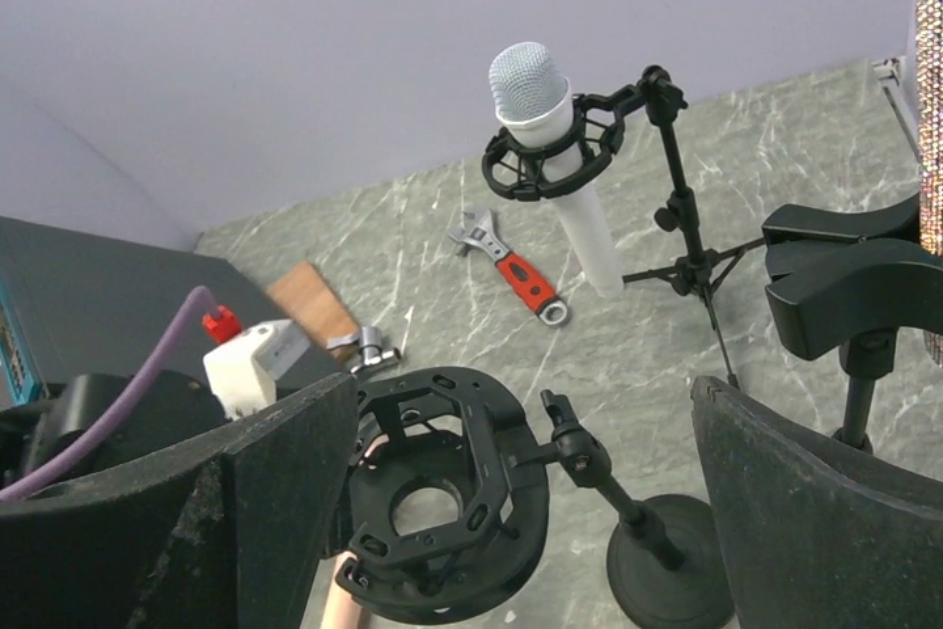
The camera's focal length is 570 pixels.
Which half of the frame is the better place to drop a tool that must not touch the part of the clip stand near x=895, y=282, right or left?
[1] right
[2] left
2
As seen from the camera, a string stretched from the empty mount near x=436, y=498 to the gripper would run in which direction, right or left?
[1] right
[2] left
1
